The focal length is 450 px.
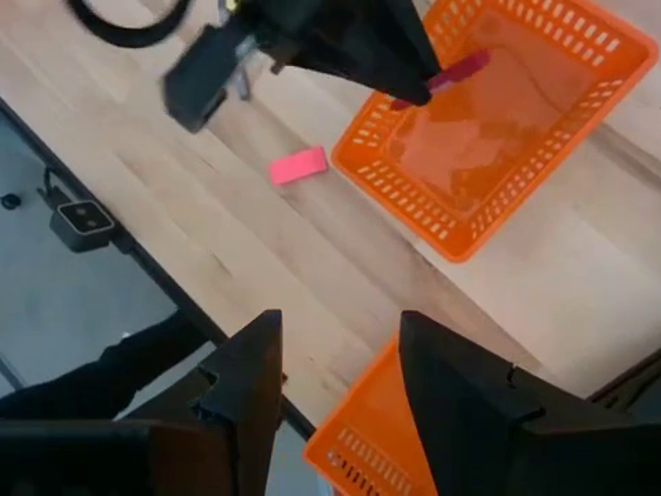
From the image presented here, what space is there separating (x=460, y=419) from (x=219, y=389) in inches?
1.59

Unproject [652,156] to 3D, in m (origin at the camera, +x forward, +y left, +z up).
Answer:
(0.289, -0.200, 0.057)

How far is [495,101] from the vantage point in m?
0.31

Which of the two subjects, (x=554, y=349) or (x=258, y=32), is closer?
(x=258, y=32)

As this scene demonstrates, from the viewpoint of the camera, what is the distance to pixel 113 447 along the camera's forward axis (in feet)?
0.11

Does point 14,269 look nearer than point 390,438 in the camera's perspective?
No

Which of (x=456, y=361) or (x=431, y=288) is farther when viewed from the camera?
(x=431, y=288)

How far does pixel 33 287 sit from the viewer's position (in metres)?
1.84

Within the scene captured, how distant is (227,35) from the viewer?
0.17 metres

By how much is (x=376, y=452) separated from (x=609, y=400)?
0.612 feet

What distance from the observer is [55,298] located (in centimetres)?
179.6

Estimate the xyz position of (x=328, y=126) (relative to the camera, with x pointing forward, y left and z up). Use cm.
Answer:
(36.0, 0.2, 9.8)

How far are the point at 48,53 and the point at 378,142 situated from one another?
37.9 cm

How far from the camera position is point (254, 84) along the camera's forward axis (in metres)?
0.38

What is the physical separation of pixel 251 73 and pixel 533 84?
218 mm

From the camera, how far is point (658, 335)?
12.08 inches

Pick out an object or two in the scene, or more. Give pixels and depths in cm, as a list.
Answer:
- pink eraser [298, 166]: 37.1 cm
- crayon [459, 70]: 31.3 cm

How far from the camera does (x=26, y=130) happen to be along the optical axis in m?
0.49
